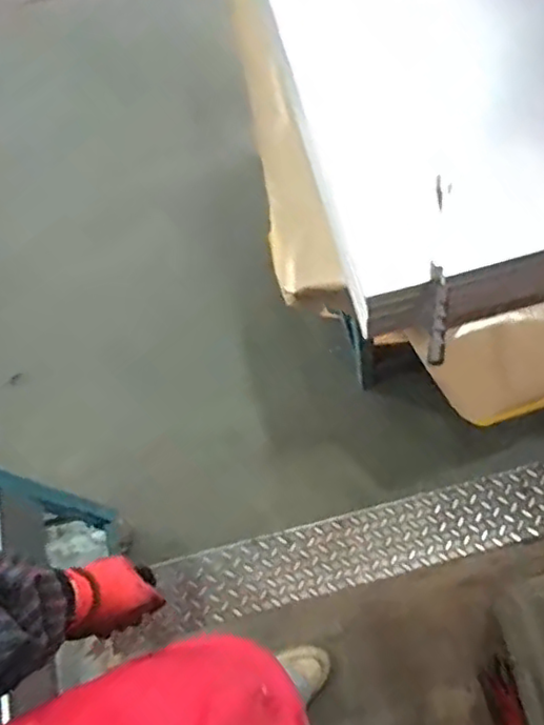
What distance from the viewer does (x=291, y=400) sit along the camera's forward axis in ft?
6.152

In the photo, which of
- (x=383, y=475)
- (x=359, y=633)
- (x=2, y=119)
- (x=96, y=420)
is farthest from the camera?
(x=2, y=119)

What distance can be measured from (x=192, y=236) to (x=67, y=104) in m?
0.936

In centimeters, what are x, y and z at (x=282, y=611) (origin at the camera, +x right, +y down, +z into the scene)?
(2.8, 50.9, 135.2)

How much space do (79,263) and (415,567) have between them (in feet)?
4.543

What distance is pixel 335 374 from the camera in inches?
71.62

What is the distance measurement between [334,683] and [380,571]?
242mm

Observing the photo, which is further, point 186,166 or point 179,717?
point 186,166

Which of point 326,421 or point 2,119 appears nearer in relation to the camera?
point 326,421

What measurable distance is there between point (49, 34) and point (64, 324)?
1.120 metres

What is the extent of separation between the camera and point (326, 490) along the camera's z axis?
5.715 ft

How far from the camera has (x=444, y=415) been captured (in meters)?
1.649

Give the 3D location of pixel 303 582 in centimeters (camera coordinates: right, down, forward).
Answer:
(7.2, 46.5, 139.4)

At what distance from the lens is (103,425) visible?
200.8cm

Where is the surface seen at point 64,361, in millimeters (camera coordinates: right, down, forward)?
(-596, 1, 2075)

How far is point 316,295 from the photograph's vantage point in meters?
1.142

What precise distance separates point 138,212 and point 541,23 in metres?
1.367

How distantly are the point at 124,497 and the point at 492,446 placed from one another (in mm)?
991

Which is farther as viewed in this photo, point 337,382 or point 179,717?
point 337,382

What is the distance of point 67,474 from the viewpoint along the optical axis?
191.9cm

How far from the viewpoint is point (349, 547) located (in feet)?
4.575

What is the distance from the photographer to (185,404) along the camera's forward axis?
78.97 inches

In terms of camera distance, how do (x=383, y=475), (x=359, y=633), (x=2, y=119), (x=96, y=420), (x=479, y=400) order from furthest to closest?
(x=2, y=119)
(x=96, y=420)
(x=383, y=475)
(x=359, y=633)
(x=479, y=400)
